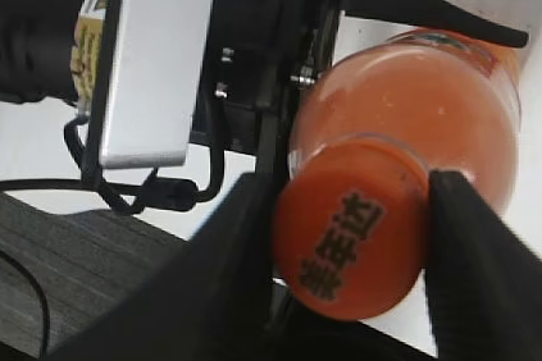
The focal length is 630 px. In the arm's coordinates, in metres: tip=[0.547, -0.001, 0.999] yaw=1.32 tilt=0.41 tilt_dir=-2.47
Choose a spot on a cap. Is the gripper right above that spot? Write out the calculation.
Cap: pixel (350, 238)
Going straight down, the gripper lands at: (353, 220)
Gap right in the picture ~ 0.004 m
Gap up in the picture ~ 0.003 m
Picture right, in the arm's axes = (cos(yaw), sin(yaw)) = (cos(1.32), sin(1.32)) = (0.248, 0.969)
Picture up, in the arm's axes = (-sin(yaw), cos(yaw)) = (-0.969, 0.248)
Move = gap right * picture right + gap up * picture up = 0.004 * (0.248, 0.969) + 0.003 * (-0.969, 0.248) = (-0.002, 0.005) m
Goal = tip + move = (0.547, -0.001) + (-0.002, 0.005) = (0.545, 0.004) m
Distance to move = sqrt((-0.002)**2 + 0.005**2) = 0.005 m
Lined up (within 0.02 m)? 0.005 < 0.02, so yes
